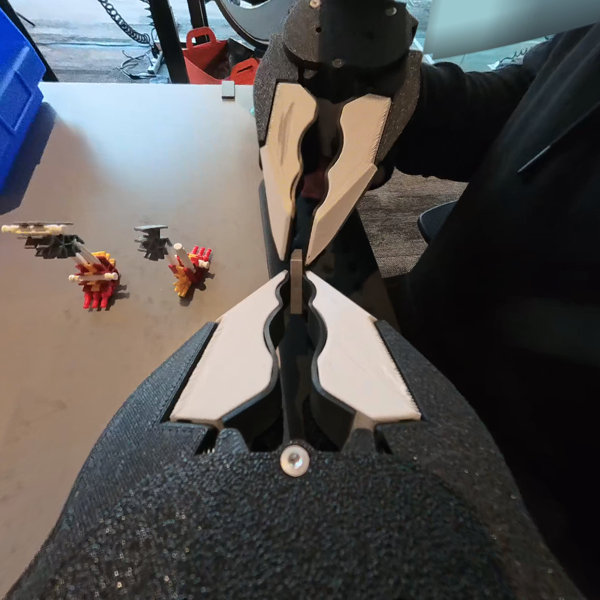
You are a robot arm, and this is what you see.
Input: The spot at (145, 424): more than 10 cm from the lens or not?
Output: No
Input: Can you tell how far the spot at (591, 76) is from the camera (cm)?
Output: The depth is 16.3 cm.
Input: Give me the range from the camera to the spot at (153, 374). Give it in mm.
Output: Its depth is about 75 mm.
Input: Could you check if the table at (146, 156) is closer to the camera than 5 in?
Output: No
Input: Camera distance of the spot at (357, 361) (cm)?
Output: Maybe 7.9 cm.
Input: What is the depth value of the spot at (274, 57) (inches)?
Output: 5.7 in, roughly.
